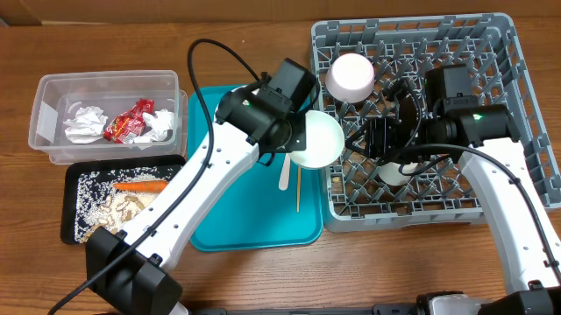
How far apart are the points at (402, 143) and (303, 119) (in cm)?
16.4
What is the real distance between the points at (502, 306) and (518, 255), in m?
0.058
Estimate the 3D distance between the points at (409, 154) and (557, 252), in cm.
26.0
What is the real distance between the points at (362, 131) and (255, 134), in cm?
26.7
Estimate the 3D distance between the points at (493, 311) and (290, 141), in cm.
37.0
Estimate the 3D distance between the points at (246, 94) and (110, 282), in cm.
26.9
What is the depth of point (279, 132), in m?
0.505
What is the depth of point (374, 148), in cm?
66.0
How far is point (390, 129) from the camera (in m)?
0.647
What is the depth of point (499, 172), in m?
0.469
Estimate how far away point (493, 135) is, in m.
0.492
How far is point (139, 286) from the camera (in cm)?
39.6
